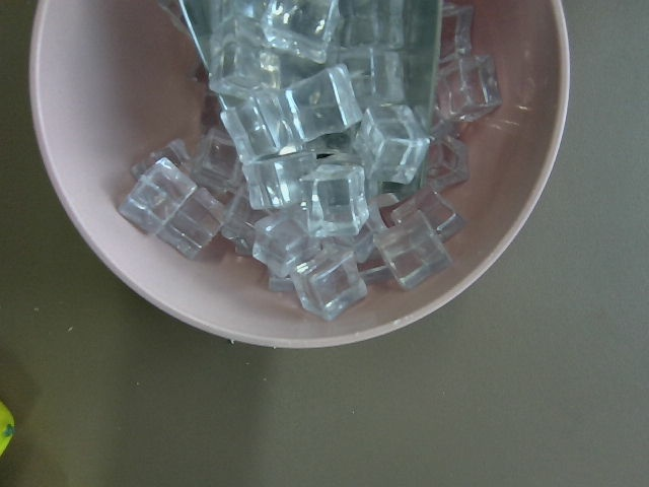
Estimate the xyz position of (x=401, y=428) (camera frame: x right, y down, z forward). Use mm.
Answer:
(45, 112, 282)

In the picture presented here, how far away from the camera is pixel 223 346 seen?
11.11 inches

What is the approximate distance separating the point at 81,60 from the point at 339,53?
0.11m

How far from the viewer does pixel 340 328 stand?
7.40 inches

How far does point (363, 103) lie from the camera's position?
0.595 ft

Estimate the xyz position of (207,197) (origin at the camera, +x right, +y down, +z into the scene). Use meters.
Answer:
(-0.055, -0.021, 0.219)

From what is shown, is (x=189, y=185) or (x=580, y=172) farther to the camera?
(x=580, y=172)

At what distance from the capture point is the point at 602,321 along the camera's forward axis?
0.27 m

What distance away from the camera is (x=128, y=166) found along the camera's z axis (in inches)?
8.71

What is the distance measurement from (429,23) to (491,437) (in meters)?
0.23

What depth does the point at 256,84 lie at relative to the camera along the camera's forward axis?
183 mm

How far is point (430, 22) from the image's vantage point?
16.9 centimetres

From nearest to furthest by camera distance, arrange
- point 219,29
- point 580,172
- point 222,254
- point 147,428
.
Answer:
point 219,29
point 222,254
point 580,172
point 147,428

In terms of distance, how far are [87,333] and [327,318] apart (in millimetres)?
172

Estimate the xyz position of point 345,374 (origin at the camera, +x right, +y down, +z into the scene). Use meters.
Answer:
(0.012, 0.080, 0.281)

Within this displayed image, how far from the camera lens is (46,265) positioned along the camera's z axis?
282 mm

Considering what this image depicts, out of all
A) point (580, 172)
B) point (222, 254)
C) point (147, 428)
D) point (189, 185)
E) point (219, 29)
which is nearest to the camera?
point (219, 29)

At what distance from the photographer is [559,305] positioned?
0.27 m

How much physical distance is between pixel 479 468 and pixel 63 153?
0.910 ft

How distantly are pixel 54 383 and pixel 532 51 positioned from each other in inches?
12.36

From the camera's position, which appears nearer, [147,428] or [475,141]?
[475,141]

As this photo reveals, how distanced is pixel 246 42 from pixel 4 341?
24.2cm

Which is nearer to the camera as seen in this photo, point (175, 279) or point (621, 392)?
point (175, 279)
